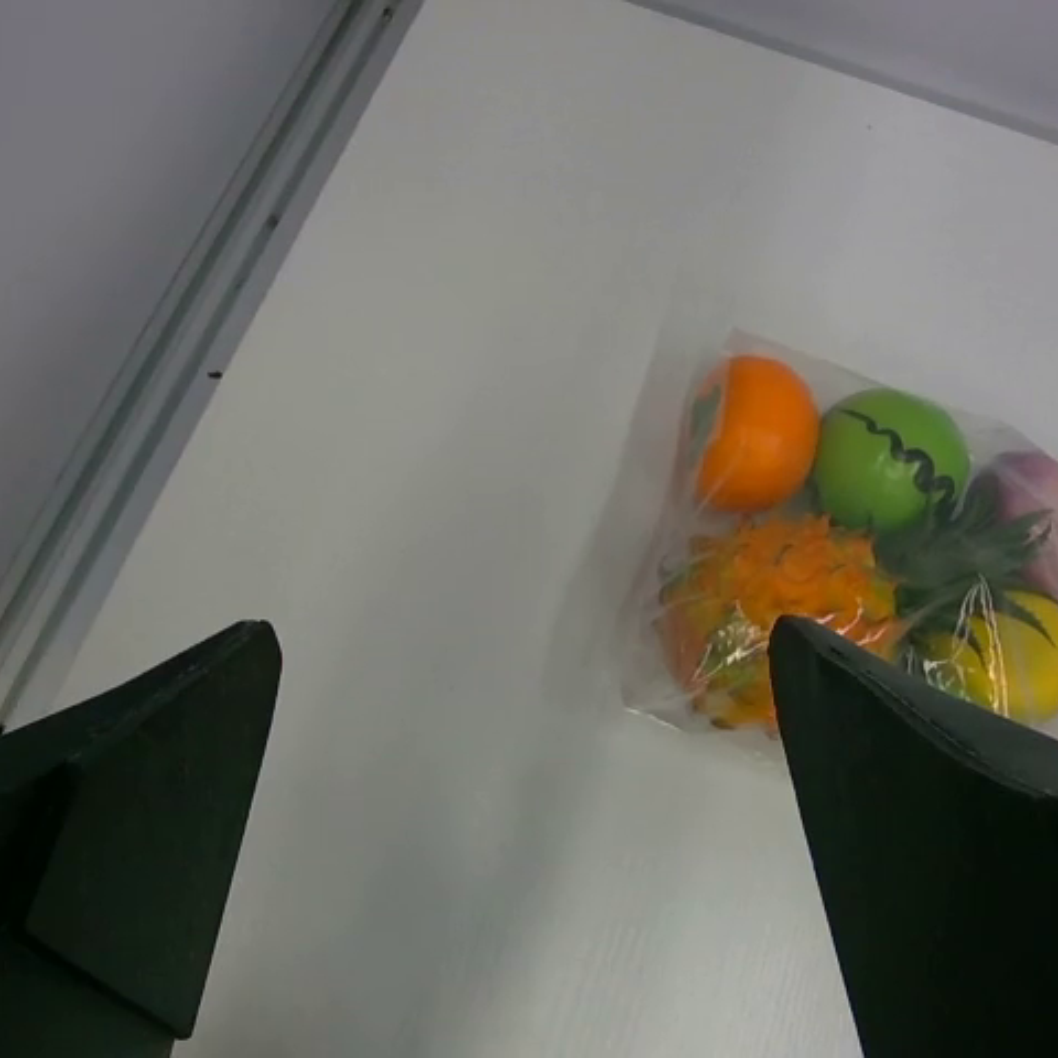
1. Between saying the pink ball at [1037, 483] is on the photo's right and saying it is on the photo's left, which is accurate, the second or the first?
the first
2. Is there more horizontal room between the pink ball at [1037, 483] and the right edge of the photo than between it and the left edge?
no
